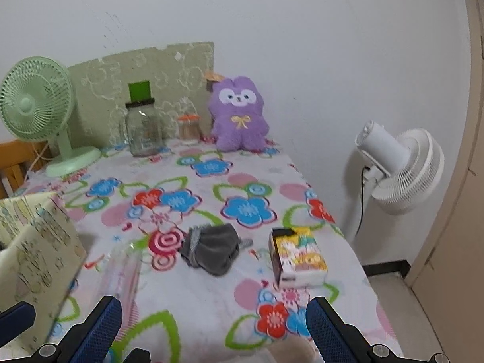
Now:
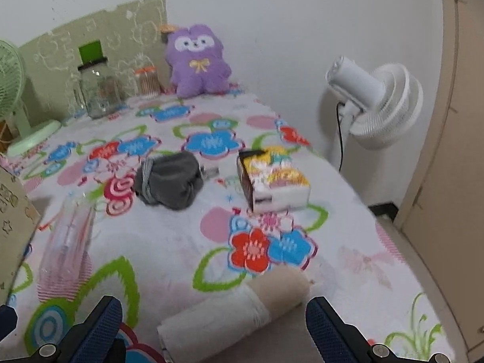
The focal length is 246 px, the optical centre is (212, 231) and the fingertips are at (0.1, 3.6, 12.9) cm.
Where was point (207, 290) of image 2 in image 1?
[236, 348]
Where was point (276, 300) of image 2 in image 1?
[289, 362]
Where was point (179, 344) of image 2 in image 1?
out of view
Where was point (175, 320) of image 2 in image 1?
out of view
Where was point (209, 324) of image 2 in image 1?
out of view
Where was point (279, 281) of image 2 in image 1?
[292, 348]
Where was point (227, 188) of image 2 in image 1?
[258, 260]
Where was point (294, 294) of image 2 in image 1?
[302, 359]
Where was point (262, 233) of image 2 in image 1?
[284, 306]
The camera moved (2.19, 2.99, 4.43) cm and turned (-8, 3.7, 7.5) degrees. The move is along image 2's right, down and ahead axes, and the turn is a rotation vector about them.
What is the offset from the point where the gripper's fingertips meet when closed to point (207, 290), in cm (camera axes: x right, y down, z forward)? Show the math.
Same point in image 1: (236, 348)
Lens distortion: too large to triangulate
Estimated depth ≈ 16.0 cm
Right of the camera = (x - centre x) * depth / focal length = (207 - 212) * 16.0 / 246 = -0.3 cm
Down from the camera = (y - centre y) * depth / focal length = (290 - 231) * 16.0 / 246 = 3.8 cm
Offset = (right, down, depth) - fingertips = (-0.3, 3.8, 16.0) - (0.1, 3.6, 12.9) = (-0.4, 0.2, 3.1) cm
Would the fingertips close on that exact spot? no
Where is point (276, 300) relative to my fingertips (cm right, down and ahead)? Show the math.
Same point in image 1: (289, 362)
Lens distortion: too large to triangulate
Estimated depth ≈ 13.3 cm
Right of the camera ≈ 3.6 cm
Down from the camera ≈ 3.9 cm
Offset = (right, down, depth) - fingertips = (3.6, 3.9, 13.3) - (0.1, 3.6, 12.9) = (3.5, 0.3, 0.4) cm
Would the fingertips close on that exact spot? maybe
